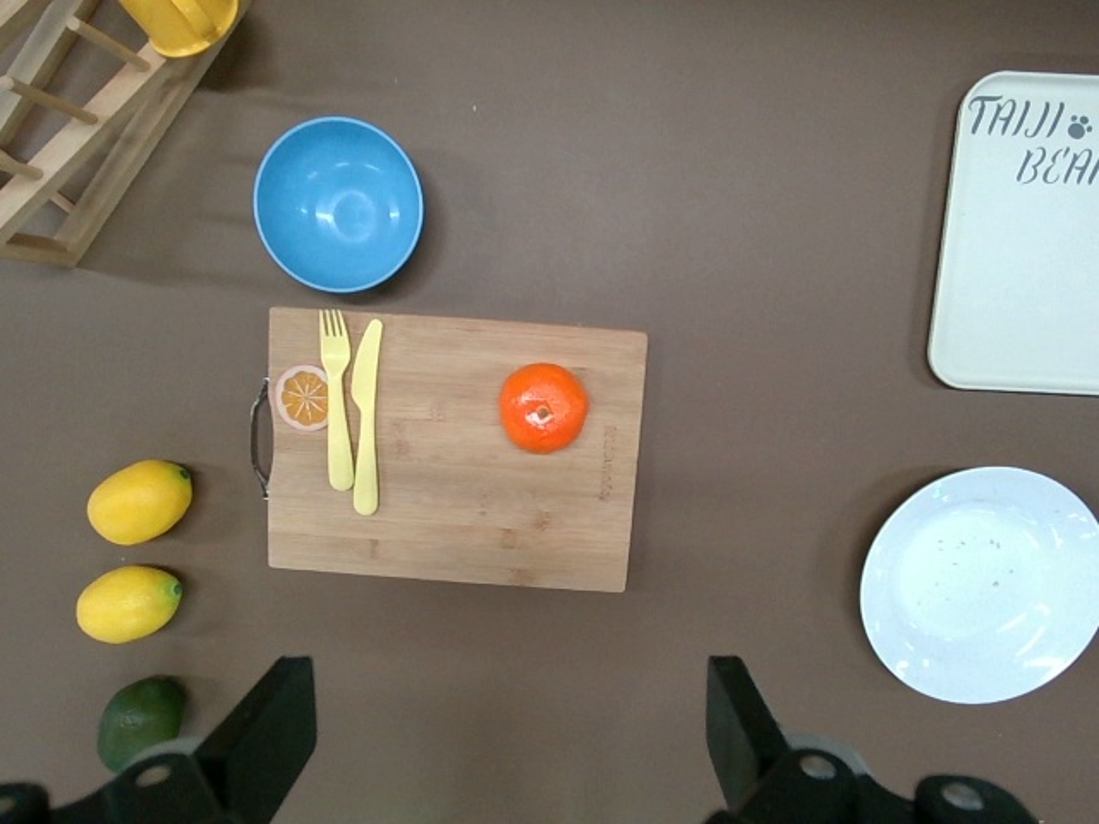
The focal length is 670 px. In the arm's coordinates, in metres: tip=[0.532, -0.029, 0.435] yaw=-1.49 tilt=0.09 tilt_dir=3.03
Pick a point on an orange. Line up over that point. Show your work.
Orange: pixel (545, 407)
Spot straight below the gripper: (550, 414)
Offset right in the picture ≈ -0.005 m
Offset up in the picture ≈ 0.005 m
Picture right, in the arm's axes = (cos(yaw), sin(yaw)) = (cos(-1.49), sin(-1.49)) = (0.081, -0.997)
Picture up, in the arm's axes = (-sin(yaw), cos(yaw)) = (0.997, 0.081)
Move = offset right × picture right + offset up × picture up = -0.005 × (0.081, -0.997) + 0.005 × (0.997, 0.081) = (0.005, 0.005) m
Target = tip + move = (0.532, -0.029) + (0.005, 0.005) = (0.537, -0.024) m
Length of the move = √(0.005² + 0.005²) = 0.007 m
Lined up to begin with (within 0.02 m)? 0.007 < 0.02, so yes
